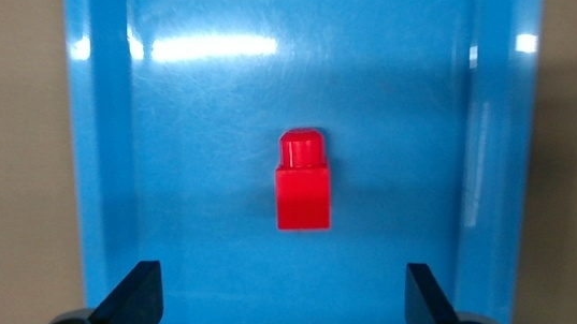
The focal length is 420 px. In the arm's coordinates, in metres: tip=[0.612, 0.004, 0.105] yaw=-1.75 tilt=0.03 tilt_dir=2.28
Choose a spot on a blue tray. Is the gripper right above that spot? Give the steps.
Blue tray: at (245, 9)
Where the gripper would land: (294, 221)
Offset right in the image ≈ -0.029 m
Offset up in the image ≈ 0.126 m
Image right, in the arm's axes = (cos(yaw), sin(yaw)) = (cos(-1.75), sin(-1.75)) = (-0.178, -0.984)
Image up, in the arm's axes = (-sin(yaw), cos(yaw)) = (0.984, -0.178)
Move = offset right × image right + offset up × image up = -0.029 × (-0.178, -0.984) + 0.126 × (0.984, -0.178) = (0.129, 0.006) m
New position = tip + move = (0.612, 0.004) + (0.129, 0.006) = (0.741, 0.010) m
Length of the move = √(0.129² + 0.006²) = 0.129 m
Lined up (within 0.02 m)? 0.129 ≥ 0.02, so no
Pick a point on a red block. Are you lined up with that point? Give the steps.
Red block: at (302, 174)
Where the gripper would land: (294, 221)
Offset right in the image ≈ 0.005 m
Offset up in the image ≈ 0.027 m
Image right, in the arm's axes = (cos(yaw), sin(yaw)) = (cos(-1.75), sin(-1.75)) = (-0.178, -0.984)
Image up, in the arm's axes = (-sin(yaw), cos(yaw)) = (0.984, -0.178)
Move = offset right × image right + offset up × image up = 0.005 × (-0.178, -0.984) + 0.027 × (0.984, -0.178) = (0.026, -0.010) m
New position = tip + move = (0.612, 0.004) + (0.026, -0.010) = (0.638, -0.006) m
Length of the move = √(0.026² + (-0.010)²) = 0.028 m
Lined up (within 0.02 m)? 0.028 ≥ 0.02, so no
